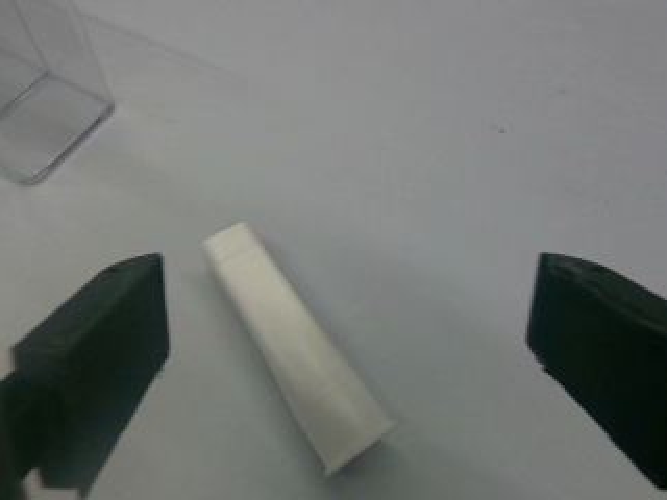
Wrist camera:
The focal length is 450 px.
Next: the white tube at (x=292, y=348) or the box at (x=1, y=94), which is closer to the camera?
Answer: white tube
depth of the sheet at (x=449, y=134)
Give it in mm.
Answer: 227
How much is the distance from the sheet at (x=449, y=134) to the box at (x=1, y=94)? Give it in mm.
Answer: 220
Is the point at (x=399, y=401) nearer the camera than the point at (x=48, y=371), or is it the reverse?
Answer: point at (x=48, y=371)
From where this photo was taken, how far away is the point at (x=436, y=465)? Give it in mm.
Answer: 152
Compare the depth of the point at (x=653, y=198) and the point at (x=661, y=23); which is closer to the camera?
Answer: point at (x=653, y=198)
